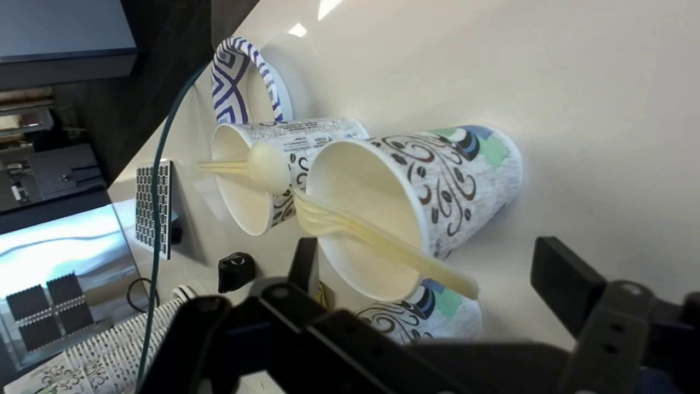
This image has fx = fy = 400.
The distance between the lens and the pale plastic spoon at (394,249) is nineteen centimetres.
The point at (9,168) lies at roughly five hundred fifty-five centimetres from the camera.
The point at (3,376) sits one hundred forty centimetres from the camera.
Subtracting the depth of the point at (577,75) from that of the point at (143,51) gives three hundred twenty-eight centimetres.
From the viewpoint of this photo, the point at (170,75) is three hundred twenty-one centimetres away.
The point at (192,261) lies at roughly ninety-nine centimetres from the camera.
